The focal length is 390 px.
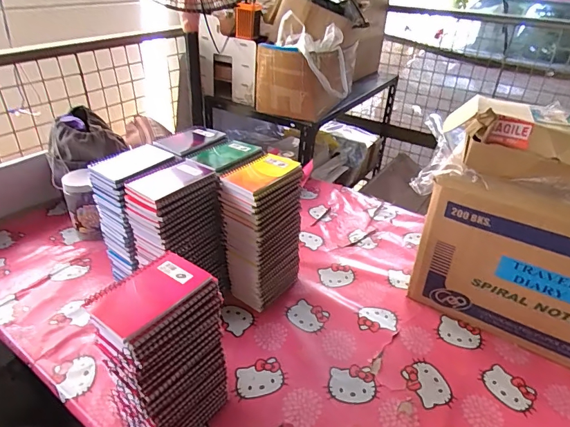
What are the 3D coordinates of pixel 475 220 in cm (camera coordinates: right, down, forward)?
(33.1, 1.1, 68.2)

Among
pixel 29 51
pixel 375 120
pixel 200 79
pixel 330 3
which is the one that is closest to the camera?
pixel 29 51

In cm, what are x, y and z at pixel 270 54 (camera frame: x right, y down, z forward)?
(-4.6, -48.8, 120.3)

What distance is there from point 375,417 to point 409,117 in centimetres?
173.8

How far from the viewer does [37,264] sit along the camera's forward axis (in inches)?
34.97

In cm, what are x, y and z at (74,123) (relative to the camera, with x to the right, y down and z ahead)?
(-52.7, -22.6, 98.4)

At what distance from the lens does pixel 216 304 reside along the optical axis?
1.717 feet

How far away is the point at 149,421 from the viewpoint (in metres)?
0.494

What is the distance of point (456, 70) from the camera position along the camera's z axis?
1.759 metres

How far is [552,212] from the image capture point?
0.615 metres

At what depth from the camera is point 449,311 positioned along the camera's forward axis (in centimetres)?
80.2

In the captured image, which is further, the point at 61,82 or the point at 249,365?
the point at 61,82

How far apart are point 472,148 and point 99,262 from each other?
80.7cm

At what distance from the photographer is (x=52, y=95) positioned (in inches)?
41.27

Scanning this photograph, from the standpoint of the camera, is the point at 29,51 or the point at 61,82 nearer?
the point at 29,51

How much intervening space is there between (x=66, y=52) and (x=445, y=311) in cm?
113.6

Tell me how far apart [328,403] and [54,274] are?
0.643 meters

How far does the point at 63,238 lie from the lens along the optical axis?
3.212 feet

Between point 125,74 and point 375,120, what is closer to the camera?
point 125,74

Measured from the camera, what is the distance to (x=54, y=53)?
1.016 meters

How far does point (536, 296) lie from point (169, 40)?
1255 millimetres

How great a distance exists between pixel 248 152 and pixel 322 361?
1.378 ft

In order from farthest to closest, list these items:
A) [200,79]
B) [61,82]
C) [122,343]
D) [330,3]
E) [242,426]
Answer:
[200,79], [330,3], [61,82], [242,426], [122,343]
